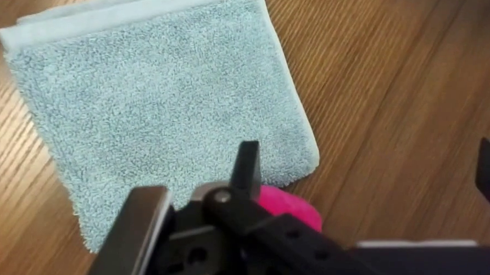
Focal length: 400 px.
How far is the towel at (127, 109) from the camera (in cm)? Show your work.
Real size ~ 16.6 cm
Opposite edges: (43, 139), (283, 56)
Size in pixels = sqrt((283 - 43)**2 + (139 - 56)**2) = 254 px
Depth = focal length * real size / size in pixels = 400 * 16.6 / 254 = 26.1 cm
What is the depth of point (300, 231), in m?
0.09
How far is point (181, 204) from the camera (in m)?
0.27
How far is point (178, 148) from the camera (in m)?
0.28
